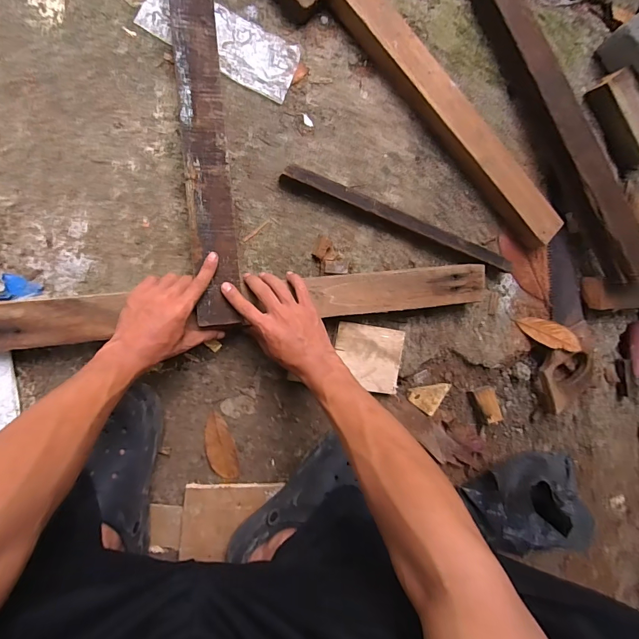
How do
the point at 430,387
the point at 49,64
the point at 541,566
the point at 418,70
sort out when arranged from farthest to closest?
the point at 541,566, the point at 430,387, the point at 418,70, the point at 49,64

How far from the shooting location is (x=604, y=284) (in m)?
0.684

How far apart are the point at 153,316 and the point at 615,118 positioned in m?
0.812

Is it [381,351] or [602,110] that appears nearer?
[381,351]

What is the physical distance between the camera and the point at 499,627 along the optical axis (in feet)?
0.868

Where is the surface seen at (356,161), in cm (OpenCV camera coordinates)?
(5.5, -25.2, 59.4)

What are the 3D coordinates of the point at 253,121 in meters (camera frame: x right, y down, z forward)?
(-0.102, -0.303, 0.551)

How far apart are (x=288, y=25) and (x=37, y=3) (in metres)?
0.354

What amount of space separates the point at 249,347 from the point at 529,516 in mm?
447

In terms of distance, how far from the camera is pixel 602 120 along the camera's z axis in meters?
0.692

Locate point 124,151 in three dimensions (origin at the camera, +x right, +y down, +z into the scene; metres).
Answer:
(-0.280, -0.240, 0.501)

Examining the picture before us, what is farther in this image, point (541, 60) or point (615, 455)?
point (615, 455)

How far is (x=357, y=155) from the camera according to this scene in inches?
23.32

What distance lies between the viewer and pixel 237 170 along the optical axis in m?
0.551

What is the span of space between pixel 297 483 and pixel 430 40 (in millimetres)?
727

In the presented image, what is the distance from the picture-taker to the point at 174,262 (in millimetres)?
534

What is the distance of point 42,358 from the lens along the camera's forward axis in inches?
19.76

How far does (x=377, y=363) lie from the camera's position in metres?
0.622

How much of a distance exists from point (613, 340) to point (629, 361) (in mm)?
43

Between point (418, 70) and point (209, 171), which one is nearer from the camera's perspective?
point (209, 171)

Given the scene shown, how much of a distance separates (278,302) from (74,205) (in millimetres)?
321

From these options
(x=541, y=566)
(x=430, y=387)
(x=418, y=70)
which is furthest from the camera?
(x=541, y=566)

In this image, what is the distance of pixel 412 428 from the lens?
2.208ft
